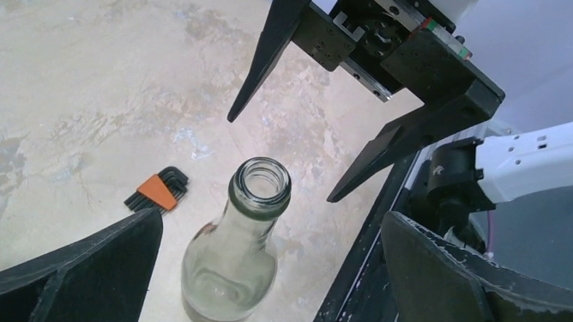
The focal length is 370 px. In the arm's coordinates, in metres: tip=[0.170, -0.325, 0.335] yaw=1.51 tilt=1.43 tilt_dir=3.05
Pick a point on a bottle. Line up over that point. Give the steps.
Bottle: at (230, 255)
Where the gripper would land: (227, 313)
Error right in the image ~ -0.008 m
Error up in the image ~ 0.021 m
Image right, in the arm's axes = (cos(yaw), sin(yaw)) = (cos(1.51), sin(1.51)) = (0.061, 0.998)
Image up, in the arm's axes = (-sin(yaw), cos(yaw)) = (-0.998, 0.061)
Move = error right * image right + error up * image up = -0.008 * (0.061, 0.998) + 0.021 * (-0.998, 0.061) = (-0.021, -0.007) m
Goal = tip + move = (0.170, -0.325) + (-0.021, -0.007) = (0.149, -0.332) m
Length of the move = sqrt((-0.021)**2 + (-0.007)**2) = 0.022 m
Lined up already (within 0.02 m)? 0.022 >= 0.02, so no
